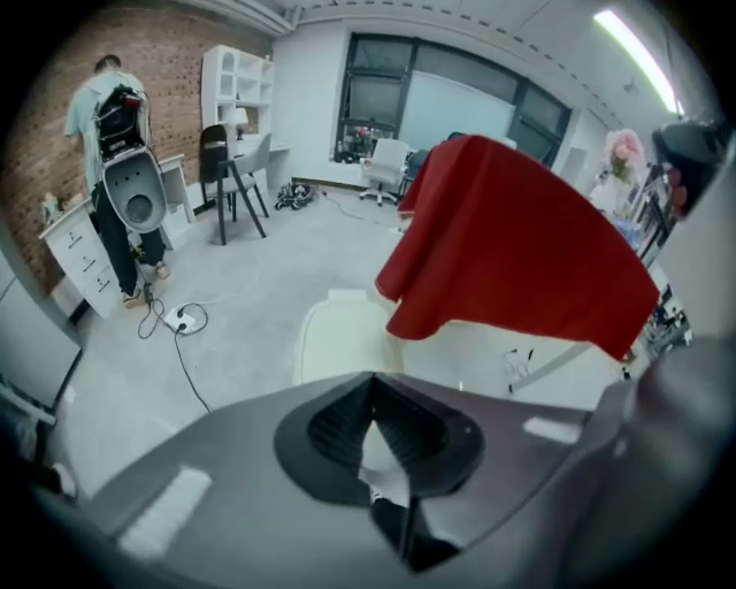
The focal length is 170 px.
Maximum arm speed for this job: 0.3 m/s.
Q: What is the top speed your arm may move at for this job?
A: 0.3 m/s
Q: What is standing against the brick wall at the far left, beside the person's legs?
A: It is a white cabinet with drawers.
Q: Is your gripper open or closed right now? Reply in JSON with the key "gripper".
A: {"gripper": "closed"}
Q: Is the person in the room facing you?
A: No, they're facing away.
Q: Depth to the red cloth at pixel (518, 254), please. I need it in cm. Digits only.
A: 21.5
